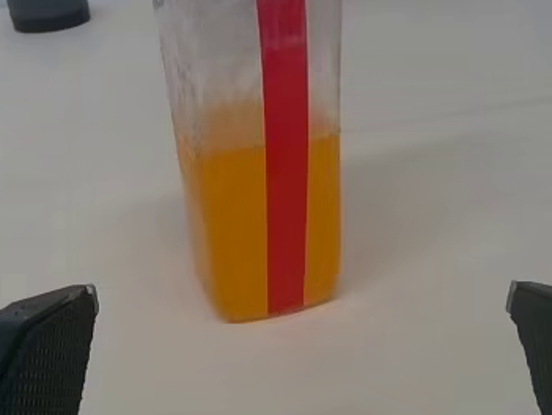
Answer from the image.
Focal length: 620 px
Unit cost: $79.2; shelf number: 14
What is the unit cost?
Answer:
$79.2
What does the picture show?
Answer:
A clear container with a red stripe, partly filled with orange liquid, stands on a pale surface between two dark gripper fingers.
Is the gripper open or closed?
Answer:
The gripper is open.
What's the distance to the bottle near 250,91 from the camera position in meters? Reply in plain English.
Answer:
About 0.168 m from the camera.
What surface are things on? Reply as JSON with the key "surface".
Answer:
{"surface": "plain off-white surface"}
